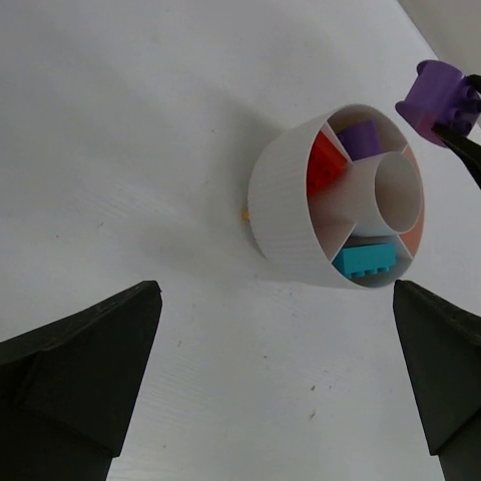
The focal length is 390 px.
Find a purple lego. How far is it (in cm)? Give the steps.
Location: (441, 97)
Edges: (412, 87), (474, 123)
Size in the image = sqrt((474 - 412)^2 + (123 - 87)^2) = 72 px
Physical size ≈ 4.9 cm
Depth = focal length * physical size / size in the image = 390 * 4.9 / 72 = 26.5 cm
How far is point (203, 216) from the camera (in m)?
0.321
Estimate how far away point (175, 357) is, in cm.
30.1
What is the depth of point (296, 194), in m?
0.273
